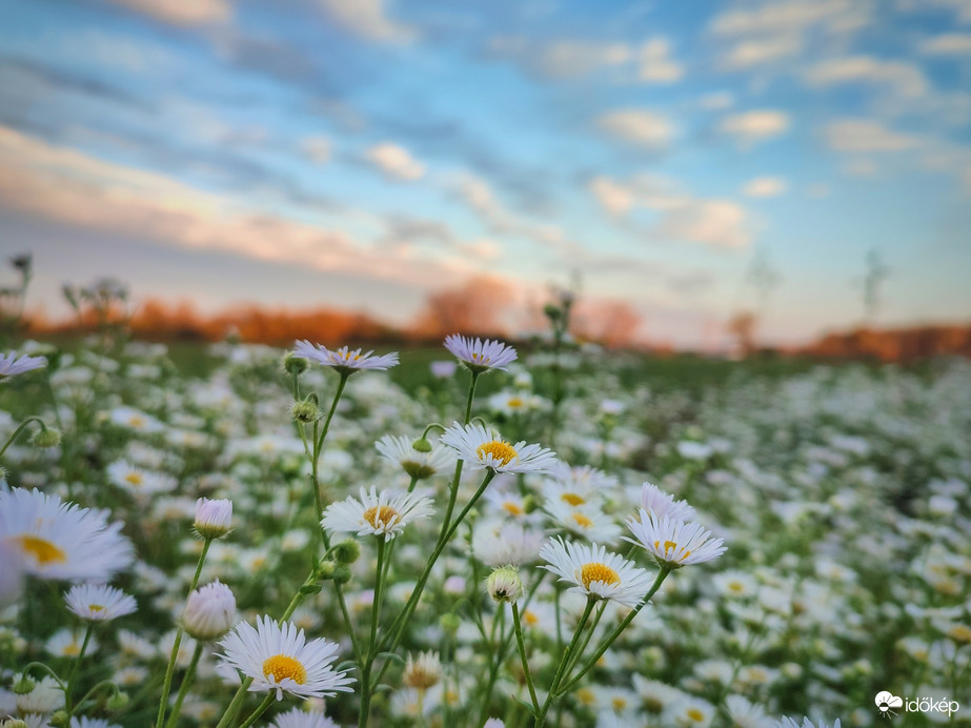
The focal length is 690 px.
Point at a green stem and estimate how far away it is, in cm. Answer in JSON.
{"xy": [426, 572], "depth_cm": 10.3}
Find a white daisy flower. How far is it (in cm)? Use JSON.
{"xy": [284, 660], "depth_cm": 10.2}
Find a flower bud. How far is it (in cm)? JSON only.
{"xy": [209, 611], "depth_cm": 9.0}
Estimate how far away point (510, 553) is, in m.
0.138
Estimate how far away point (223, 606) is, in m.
0.090
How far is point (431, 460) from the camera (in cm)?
12.7
